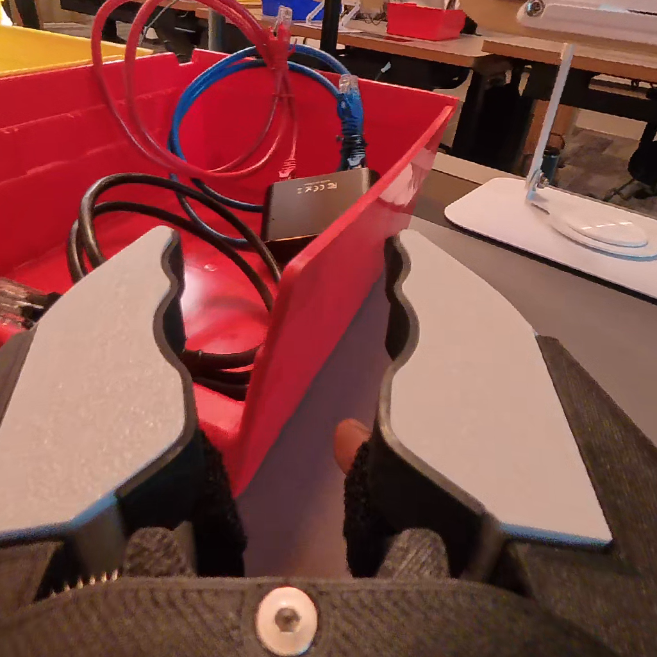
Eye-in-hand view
The surface at (543, 273) and the surface at (116, 367) differ in depth, and the closer of them is the surface at (116, 367).
From the viewpoint of this photo, the surface at (4, 463) is 2.7 in away.
Out of the white stand at (604, 236) and the surface at (20, 411), closest to the camera is the surface at (20, 411).
The depth of the surface at (424, 245) is 4.7 in.
The nearer to the camera, of the surface at (104, 240) and the surface at (27, 558), is the surface at (27, 558).
Straight-line distance, the white stand at (604, 236) to the surface at (543, 273): 3.4 in.
